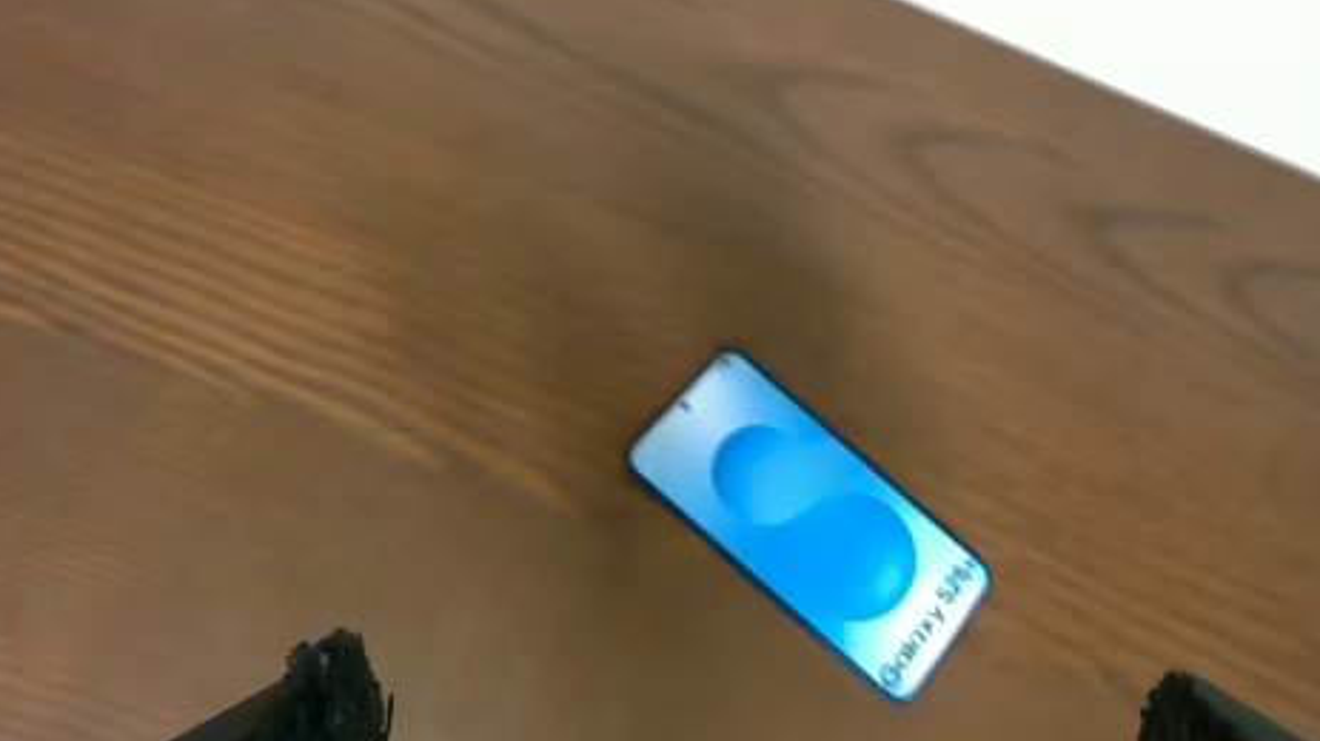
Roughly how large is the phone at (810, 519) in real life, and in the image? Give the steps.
Real span ≈ 15.7 cm
Endpoints: (675, 402), (950, 641)
Span in the image = sqrt((950 - 675)^2 + (641 - 402)^2) = 364 px
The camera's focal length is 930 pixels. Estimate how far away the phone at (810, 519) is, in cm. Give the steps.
Depth = focal length * real span / span in the image = 930 * 15.7 / 364 = 40.1 cm
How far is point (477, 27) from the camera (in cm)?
46.2
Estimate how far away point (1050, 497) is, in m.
0.44
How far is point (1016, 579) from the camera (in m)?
0.42
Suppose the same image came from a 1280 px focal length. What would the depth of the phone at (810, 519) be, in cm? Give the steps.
Depth = focal length * real span / span in the image = 1280 * 15.7 / 364 = 55.2 cm
